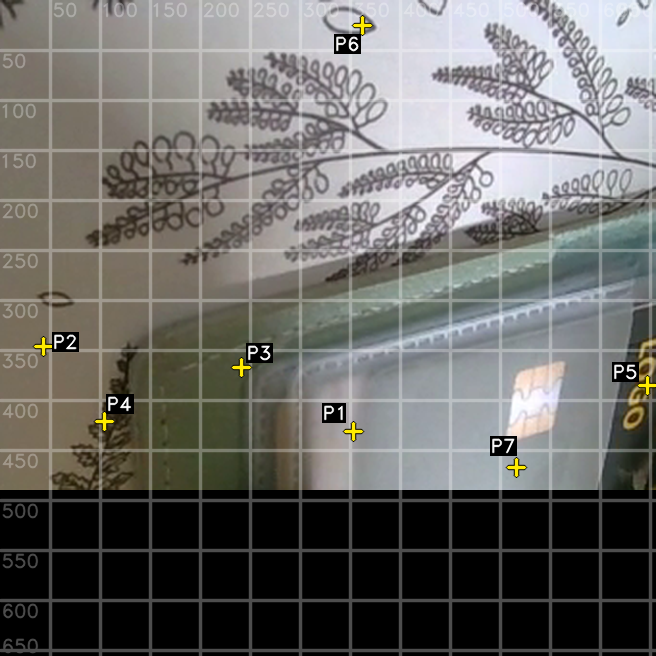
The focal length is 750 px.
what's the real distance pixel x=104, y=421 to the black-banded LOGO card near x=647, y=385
7.8 centimetres
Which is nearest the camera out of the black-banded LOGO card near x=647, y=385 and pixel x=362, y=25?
pixel x=362, y=25
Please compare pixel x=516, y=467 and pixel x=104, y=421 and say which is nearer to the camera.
pixel x=104, y=421
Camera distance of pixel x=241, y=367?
8.1 centimetres
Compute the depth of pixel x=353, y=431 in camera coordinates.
8.9 centimetres
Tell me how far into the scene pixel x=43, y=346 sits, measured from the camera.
7.0 centimetres
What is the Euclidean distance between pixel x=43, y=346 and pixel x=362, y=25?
4.5 centimetres
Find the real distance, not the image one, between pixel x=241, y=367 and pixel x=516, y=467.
4.8 centimetres
